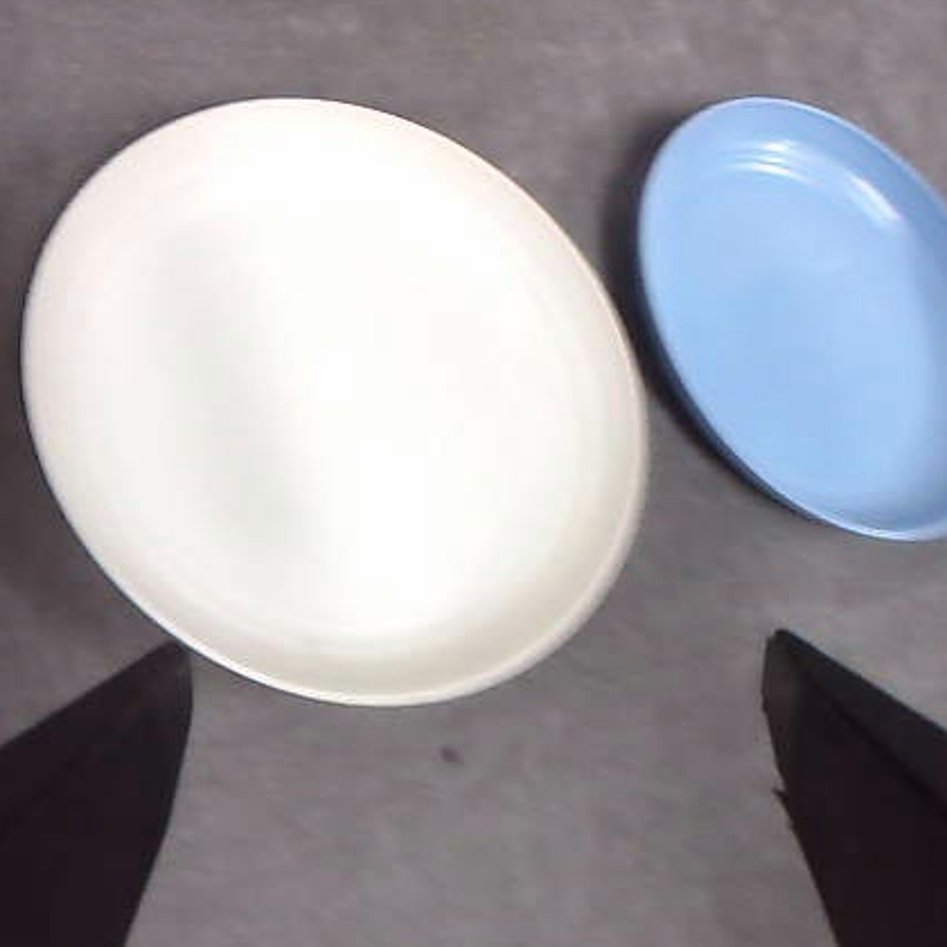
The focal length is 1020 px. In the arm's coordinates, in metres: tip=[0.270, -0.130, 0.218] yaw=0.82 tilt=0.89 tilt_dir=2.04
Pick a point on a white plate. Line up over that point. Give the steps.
White plate: at (332, 384)
Where the gripper would land: (207, 818)
Offset right in the picture ~ 0.024 m
Offset up in the picture ~ 0.136 m
Picture right, in the arm's axes = (cos(yaw), sin(yaw)) = (cos(0.82), sin(0.82)) = (0.682, 0.731)
Picture up, in the arm's axes = (-sin(yaw), cos(yaw)) = (-0.731, 0.682)
Move = offset right * picture right + offset up * picture up = 0.024 * (0.682, 0.731) + 0.136 * (-0.731, 0.682) = (-0.083, 0.110) m
Goal = tip + move = (0.270, -0.130) + (-0.083, 0.110) = (0.187, -0.020) m
Distance to move = sqrt((-0.083)**2 + 0.110**2) = 0.138 m
Lined up to begin with (within 0.02 m)? 0.138 >= 0.02, so no
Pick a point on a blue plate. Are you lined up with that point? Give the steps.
Blue plate: at (833, 323)
Where the gripper would land: (207, 818)
Offset right in the picture ~ 0.252 m
Offset up in the picture ~ 0.216 m
Picture right, in the arm's axes = (cos(yaw), sin(yaw)) = (cos(0.82), sin(0.82)) = (0.682, 0.731)
Picture up, in the arm's axes = (-sin(yaw), cos(yaw)) = (-0.731, 0.682)
Move = offset right * picture right + offset up * picture up = 0.252 * (0.682, 0.731) + 0.216 * (-0.731, 0.682) = (0.014, 0.332) m
Goal = tip + move = (0.270, -0.130) + (0.014, 0.332) = (0.284, 0.202) m
Distance to move = sqrt(0.014**2 + 0.332**2) = 0.332 m
Lined up (within 0.02 m)? 0.332 >= 0.02, so no
